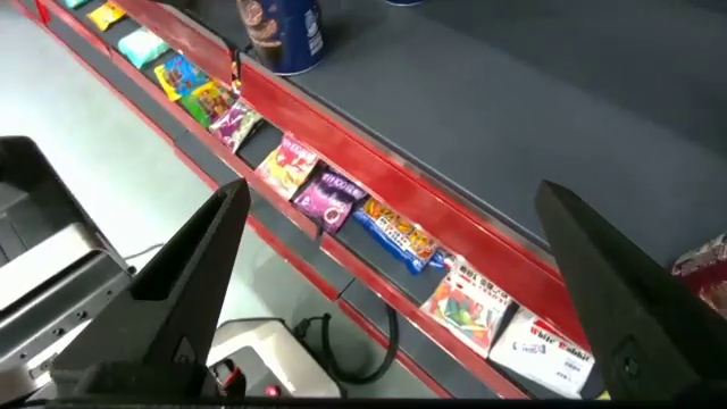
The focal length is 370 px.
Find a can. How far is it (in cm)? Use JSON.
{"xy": [281, 22], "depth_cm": 28.1}
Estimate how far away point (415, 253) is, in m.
0.65
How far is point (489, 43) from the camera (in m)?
0.33
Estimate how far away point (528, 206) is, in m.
0.25
